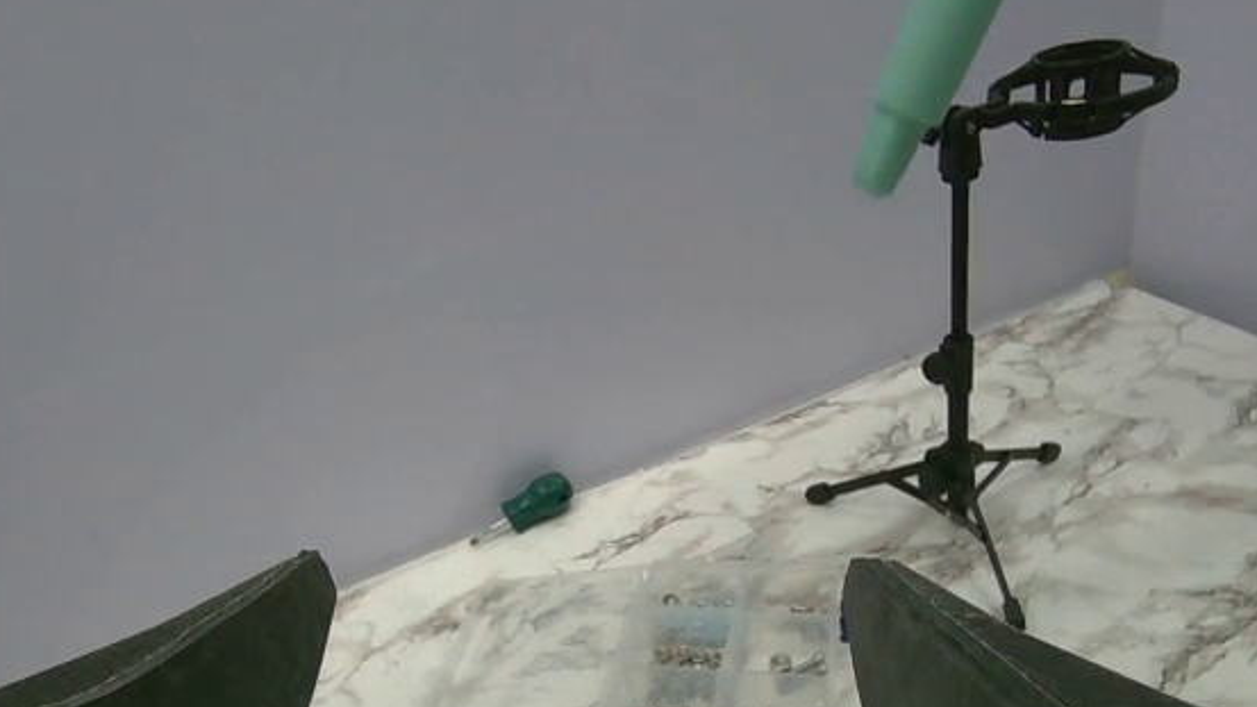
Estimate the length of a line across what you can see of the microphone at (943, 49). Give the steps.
Real size ≈ 3.2 cm
Opposite edges: (900, 28), (970, 62)
Size in pixels = √((970 - 900)² + (62 - 28)²) = 78 px
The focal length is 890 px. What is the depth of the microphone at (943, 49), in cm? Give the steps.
Depth = focal length × real size / size in pixels = 890 × 3.2 / 78 = 36.5 cm
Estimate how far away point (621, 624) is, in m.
0.642
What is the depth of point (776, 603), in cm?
62.9
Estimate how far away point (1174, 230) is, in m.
0.858
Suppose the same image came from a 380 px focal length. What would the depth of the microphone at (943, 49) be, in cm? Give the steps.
Depth = focal length × real size / size in pixels = 380 × 3.2 / 78 = 15.6 cm
